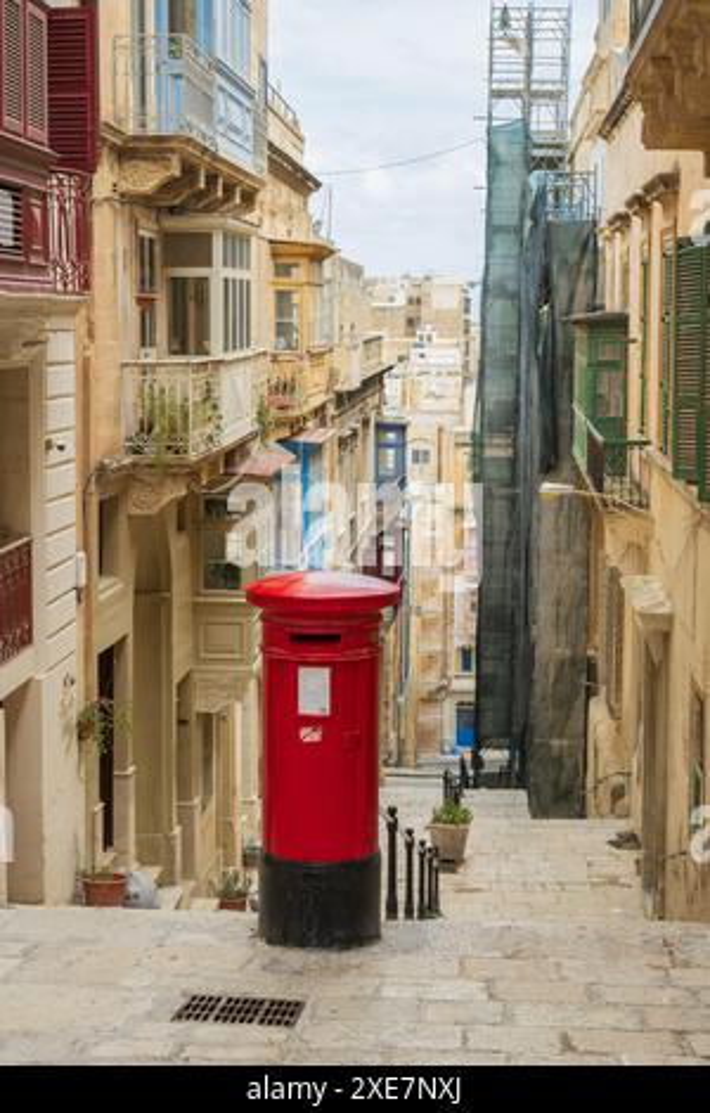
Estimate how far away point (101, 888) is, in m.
13.094
